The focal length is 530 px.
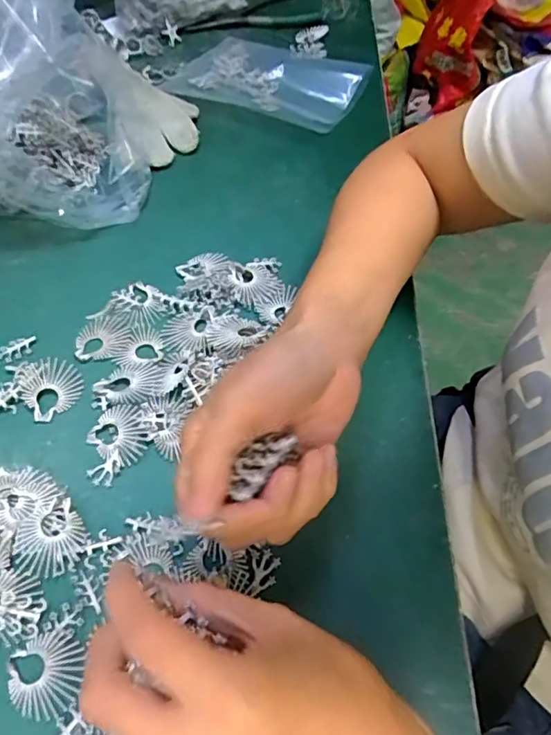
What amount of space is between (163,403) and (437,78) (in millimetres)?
1553

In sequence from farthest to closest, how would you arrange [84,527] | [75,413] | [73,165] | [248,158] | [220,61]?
[220,61], [248,158], [73,165], [75,413], [84,527]

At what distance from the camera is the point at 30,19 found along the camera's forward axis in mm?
579

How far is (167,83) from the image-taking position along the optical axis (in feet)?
1.96

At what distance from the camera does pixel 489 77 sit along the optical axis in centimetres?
159.0

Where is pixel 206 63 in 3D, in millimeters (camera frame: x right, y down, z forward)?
(-80, -355, 618)

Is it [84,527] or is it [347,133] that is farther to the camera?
[347,133]

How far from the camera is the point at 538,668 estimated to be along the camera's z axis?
355 millimetres

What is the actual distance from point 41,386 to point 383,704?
0.973 ft

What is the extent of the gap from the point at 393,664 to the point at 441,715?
33 millimetres

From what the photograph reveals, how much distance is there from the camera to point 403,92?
1650mm

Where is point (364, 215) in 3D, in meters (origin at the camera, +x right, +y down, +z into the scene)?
(0.057, -0.097, 0.339)

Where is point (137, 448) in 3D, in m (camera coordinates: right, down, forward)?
(-0.092, 0.054, 0.353)

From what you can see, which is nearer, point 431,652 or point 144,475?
point 431,652

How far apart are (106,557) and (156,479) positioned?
5.6 centimetres

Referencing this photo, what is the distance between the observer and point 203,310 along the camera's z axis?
16.42 inches

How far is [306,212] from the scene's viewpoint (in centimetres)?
49.5

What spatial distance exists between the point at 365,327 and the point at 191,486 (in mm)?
129

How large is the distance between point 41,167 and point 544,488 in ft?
1.52

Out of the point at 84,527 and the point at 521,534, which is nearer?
the point at 521,534

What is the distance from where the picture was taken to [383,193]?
35.3 centimetres

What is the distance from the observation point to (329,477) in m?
0.24

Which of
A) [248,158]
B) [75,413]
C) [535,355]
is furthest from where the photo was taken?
[248,158]
